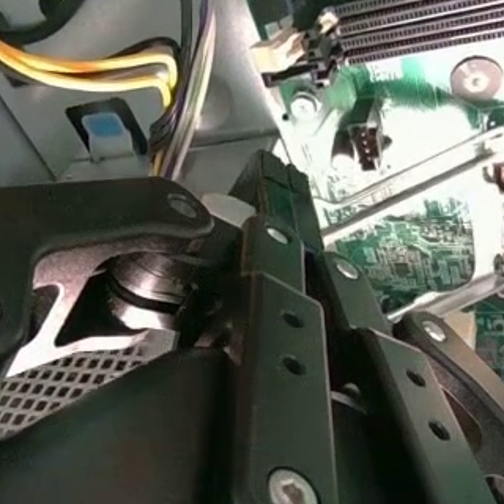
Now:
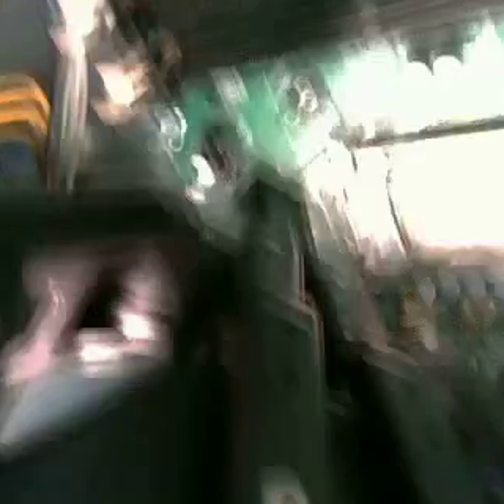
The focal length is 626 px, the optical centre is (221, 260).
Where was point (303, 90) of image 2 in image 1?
[473, 67]
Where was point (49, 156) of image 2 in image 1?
[161, 135]
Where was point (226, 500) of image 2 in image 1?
on the gripper
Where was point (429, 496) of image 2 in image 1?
on the gripper
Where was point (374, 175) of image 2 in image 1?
out of view
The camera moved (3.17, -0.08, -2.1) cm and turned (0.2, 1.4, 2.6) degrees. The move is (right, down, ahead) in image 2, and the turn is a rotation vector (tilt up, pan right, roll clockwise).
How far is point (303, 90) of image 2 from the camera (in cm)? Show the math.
Same point in image 1: (473, 67)
Lens distortion: small
Corrected for the turn = (473, 67) rotated by (-0.2, -1.4, -2.6) degrees = (446, 60)
Shift in x = 446 - 303 = 143 px
Pixels from centre = 446 - 221 = 225 px
Depth = (focal length * move right - pixels from centre * move ahead) / shift = (626 * 3.17 - 225 * (-2.1)) / 143 = (1984.42 - (-472.5)) / 143 = 2456.92 / 143 = 17.2 cm
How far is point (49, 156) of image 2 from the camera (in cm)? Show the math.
Same point in image 1: (161, 135)
Lens distortion: small
Corrected for the turn = (161, 135) rotated by (-0.2, -1.4, -2.6) degrees = (140, 140)
Shift in x = 140 - 49 = 91 px
Pixels from centre = 140 - 221 = -81 px
Depth = (focal length * move right - pixels from centre * move ahead) / shift = (626 * 3.17 - (-81) * (-2.1)) / 91 = (1984.42 - 170.1) / 91 = 1814.32 / 91 = 19.9 cm
